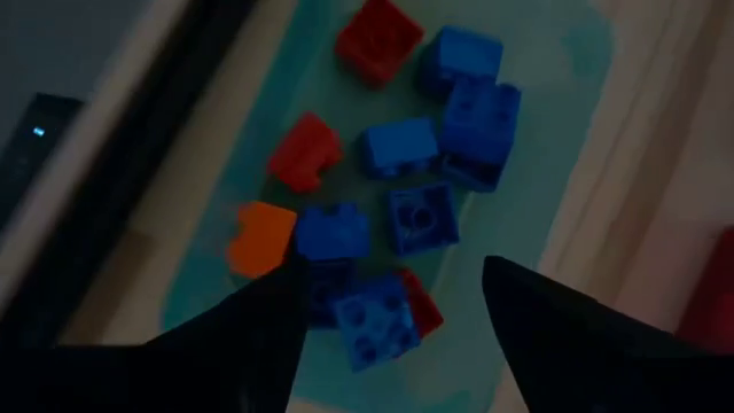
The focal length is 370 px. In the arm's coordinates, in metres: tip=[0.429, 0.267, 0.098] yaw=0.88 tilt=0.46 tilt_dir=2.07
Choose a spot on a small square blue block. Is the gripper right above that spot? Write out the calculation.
Small square blue block: pixel (375, 322)
Where the gripper would land: (359, 258)
Error right in the picture ≈ 0.001 m
Error up in the picture ≈ -0.025 m
Picture right, in the arm's axes = (cos(yaw), sin(yaw)) = (cos(0.88), sin(0.88)) = (0.637, 0.771)
Picture up, in the arm's axes = (-sin(yaw), cos(yaw)) = (-0.771, 0.637)
Move = error right × picture right + error up × picture up = 0.001 × (0.637, 0.771) + (-0.025) × (-0.771, 0.637) = (0.020, -0.015) m
Goal = tip + move = (0.429, 0.267) + (0.020, -0.015) = (0.449, 0.252) m
Distance to move = √(0.020² + (-0.015)²) = 0.025 m
Lined up (within 0.02 m)? 0.025 ≥ 0.02, so no
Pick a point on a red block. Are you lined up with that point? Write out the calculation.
Red block: pixel (379, 40)
Where the gripper would land: (359, 258)
Error right in the picture ≈ 0.005 m
Error up in the picture ≈ 0.104 m
Picture right, in the arm's axes = (cos(yaw), sin(yaw)) = (cos(0.88), sin(0.88)) = (0.637, 0.771)
Picture up, in the arm's axes = (-sin(yaw), cos(yaw)) = (-0.771, 0.637)
Move = error right × picture right + error up × picture up = 0.005 × (0.637, 0.771) + 0.104 × (-0.771, 0.637) = (-0.077, 0.070) m
Goal = tip + move = (0.429, 0.267) + (-0.077, 0.070) = (0.352, 0.337) m
Distance to move = √((-0.077)² + 0.070²) = 0.104 m
Lined up (within 0.02 m)? 0.104 ≥ 0.02, so no
